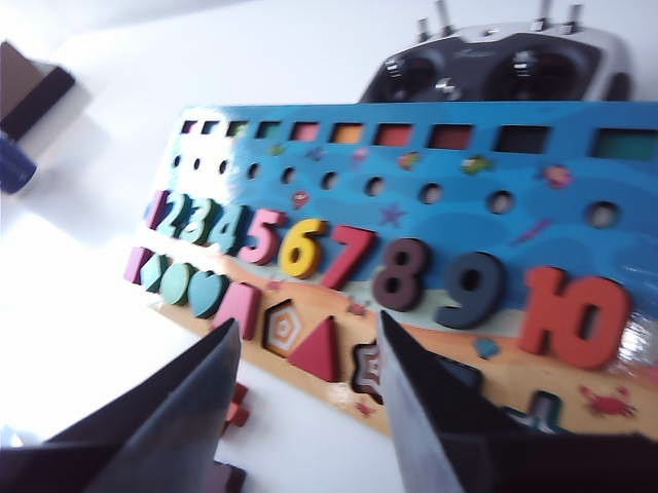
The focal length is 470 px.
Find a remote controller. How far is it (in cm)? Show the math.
Position in the image: (492, 63)
Opposite edges: (399, 51), (627, 49)
Size in the image = √((627 - 399)² + (51 - 49)²) = 228 px
True size ≈ 14.5 cm
Depth = focal length × true size / size in the image = 470 × 14.5 / 228 = 29.9 cm
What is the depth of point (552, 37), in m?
0.28
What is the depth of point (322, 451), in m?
0.25
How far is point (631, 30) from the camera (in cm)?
28.5
